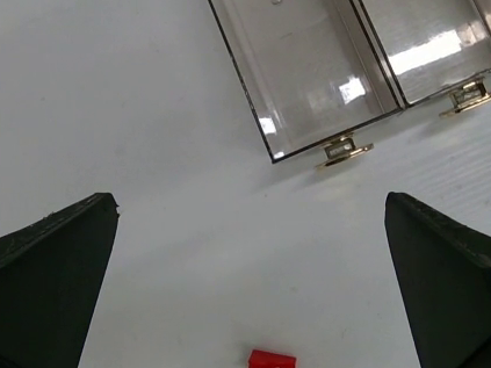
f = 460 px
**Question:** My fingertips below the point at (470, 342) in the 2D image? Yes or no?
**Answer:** No.

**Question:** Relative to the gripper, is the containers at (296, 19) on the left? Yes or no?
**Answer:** No.

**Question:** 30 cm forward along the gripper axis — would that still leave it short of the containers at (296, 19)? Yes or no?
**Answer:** No.

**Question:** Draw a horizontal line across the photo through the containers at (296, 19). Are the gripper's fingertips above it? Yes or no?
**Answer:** No.

